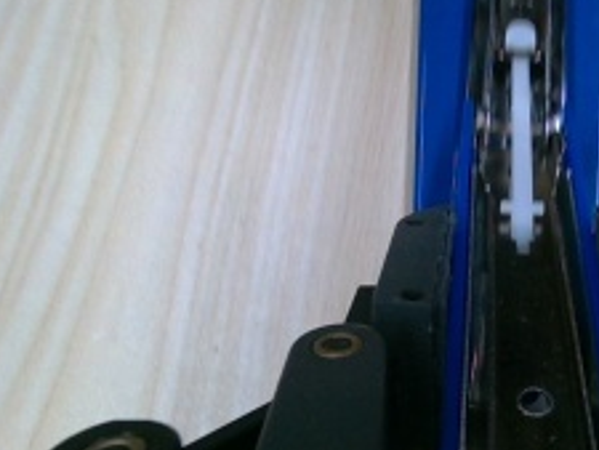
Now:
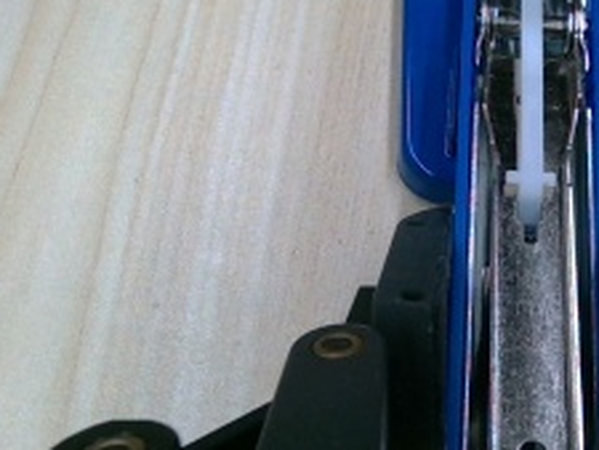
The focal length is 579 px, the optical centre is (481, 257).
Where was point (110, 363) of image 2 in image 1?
[180, 396]
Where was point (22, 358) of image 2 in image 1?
[112, 391]
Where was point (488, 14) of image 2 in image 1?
[479, 126]
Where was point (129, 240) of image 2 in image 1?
[194, 296]
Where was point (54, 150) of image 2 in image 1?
[135, 221]
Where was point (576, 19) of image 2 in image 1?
[554, 121]
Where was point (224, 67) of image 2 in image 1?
[270, 149]
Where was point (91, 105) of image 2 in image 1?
[163, 182]
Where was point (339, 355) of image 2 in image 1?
on the gripper
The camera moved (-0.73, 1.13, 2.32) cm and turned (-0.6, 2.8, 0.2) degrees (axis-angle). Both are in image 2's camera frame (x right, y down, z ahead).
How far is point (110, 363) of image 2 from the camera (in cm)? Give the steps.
Same point in image 1: (180, 396)
Lens distortion: small
Without the rotation = (180, 396) rotated by (0.6, -2.8, -0.2) degrees = (144, 394)
Shift in x = 144 - 110 = 34 px
Pixels from centre = 144 - 481 = -337 px
Depth = (focal length * move right - pixels from centre * move ahead) / shift = (579 * (-0.73) - (-337) * 2.32) / 34 = (-422.67 - (-781.84)) / 34 = 359.17 / 34 = 10.6 cm
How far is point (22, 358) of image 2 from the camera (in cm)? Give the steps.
Same point in image 1: (112, 391)
Lens distortion: small
Without the rotation = (112, 391) rotated by (0.6, -2.8, -0.2) degrees = (72, 390)
Shift in x = 72 - 22 = 50 px
Pixels from centre = 72 - 481 = -409 px
Depth = (focal length * move right - pixels from centre * move ahead) / shift = (579 * (-0.73) - (-409) * 2.32) / 50 = (-422.67 - (-948.88)) / 50 = 526.21 / 50 = 10.5 cm
